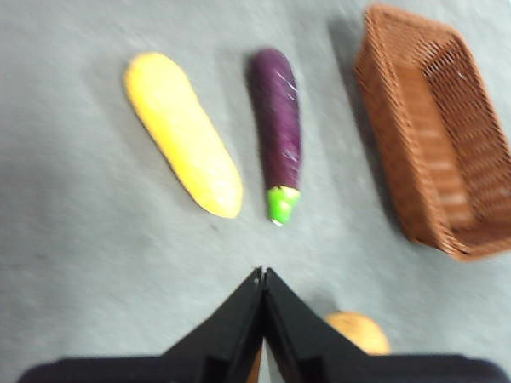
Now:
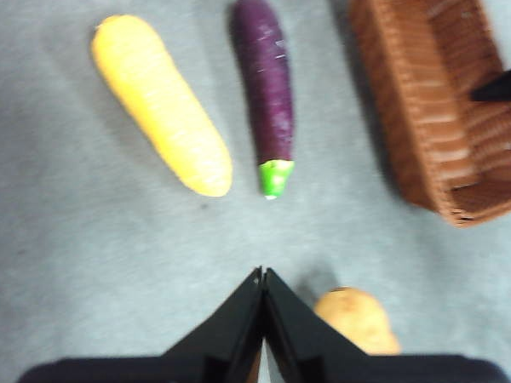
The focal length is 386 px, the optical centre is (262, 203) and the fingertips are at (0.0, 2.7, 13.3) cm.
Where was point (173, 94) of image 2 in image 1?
[194, 122]
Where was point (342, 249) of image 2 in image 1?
[344, 279]
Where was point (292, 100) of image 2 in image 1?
[300, 138]
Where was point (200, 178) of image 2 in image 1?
[213, 197]
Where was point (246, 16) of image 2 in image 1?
[263, 65]
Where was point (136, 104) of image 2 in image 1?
[160, 129]
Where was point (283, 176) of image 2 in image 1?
[289, 204]
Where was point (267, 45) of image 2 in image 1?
[281, 87]
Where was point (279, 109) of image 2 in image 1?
[289, 142]
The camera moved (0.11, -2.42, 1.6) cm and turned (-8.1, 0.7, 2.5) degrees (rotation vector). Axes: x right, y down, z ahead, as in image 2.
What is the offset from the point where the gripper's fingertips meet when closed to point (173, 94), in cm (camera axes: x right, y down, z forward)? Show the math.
Match in image 1: (194, 122)
Lens distortion: small
Corrected for the turn = (194, 122) rotated by (8.1, -0.7, -2.5) degrees = (181, 66)
Parallax in y = 66 - 94 = -28 px
Pixels from centre = 66 - 203 = -137 px
Depth = (focal length · move down - pixels from centre · move ahead) / parallax = (386 · (-2.42) - (-137) · 1.6) / (-28) = (-934.12 - (-219.2)) / (-28) = -714.92 / (-28) = 25.5 cm
Right of the camera = (x - centre x) · depth / focal length = (173 - 262) · 25.5 / 386 = -5.9 cm
Down from the camera = (y - centre y) · depth / focal length = (94 - 203) · 25.5 / 386 = -7.2 cm
From the fingertips = (right, down, depth) - fingertips = (-5.9, -7.2, 25.5) - (0.0, 2.7, 13.3) = (-5.9, -9.9, 12.2) cm
Is that point where the fingertips would close? no
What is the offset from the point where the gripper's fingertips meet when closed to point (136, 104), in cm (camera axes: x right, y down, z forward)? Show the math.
Match in image 1: (160, 129)
Lens distortion: small
Corrected for the turn = (160, 129) rotated by (8.1, -0.7, -2.5) degrees = (147, 75)
Parallax in y = 75 - 104 = -29 px
Pixels from centre = 75 - 203 = -128 px
Depth = (focal length · move down - pixels from centre · move ahead) / parallax = (386 · (-2.42) - (-128) · 1.6) / (-29) = (-934.12 - (-204.8)) / (-29) = -729.32 / (-29) = 25.1 cm
Right of the camera = (x - centre x) · depth / focal length = (136 - 262) · 25.1 / 386 = -8.2 cm
Down from the camera = (y - centre y) · depth / focal length = (104 - 203) · 25.1 / 386 = -6.4 cm
From the fingertips = (right, down, depth) - fingertips = (-8.2, -6.4, 25.1) - (0.0, 2.7, 13.3) = (-8.2, -9.1, 11.8) cm
Is that point where the fingertips would close? no
